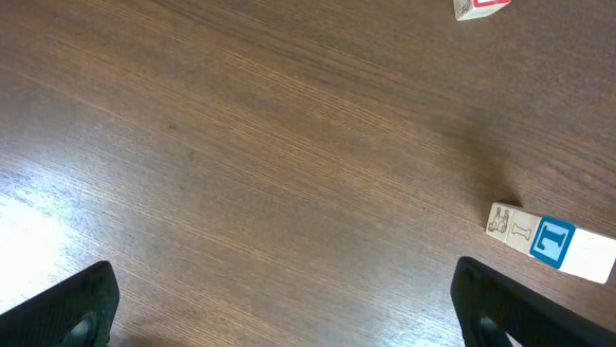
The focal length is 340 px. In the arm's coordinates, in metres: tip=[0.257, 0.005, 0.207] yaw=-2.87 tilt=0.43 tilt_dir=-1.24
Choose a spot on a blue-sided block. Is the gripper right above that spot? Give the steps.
Blue-sided block: pixel (555, 232)
Where the gripper would land: (292, 188)
Gap right in the image: about 0.180 m
Gap up in the image: about -0.020 m
Image right, in the arm's axes = (cos(yaw), sin(yaw)) = (cos(-2.87), sin(-2.87)) = (-0.963, -0.268)
Image up, in the arm's axes = (-sin(yaw), cos(yaw)) = (0.268, -0.963)
Move = gap right * image right + gap up * image up = 0.180 * (-0.963, -0.268) + (-0.020) * (0.268, -0.963) = (-0.179, -0.029) m
New position = tip + move = (0.257, 0.005) + (-0.179, -0.029) = (0.078, -0.024) m
Distance to move = sqrt((-0.179)^2 + (-0.029)^2) = 0.181 m
Lined up (within 0.02 m)? 0.181 >= 0.02, so no
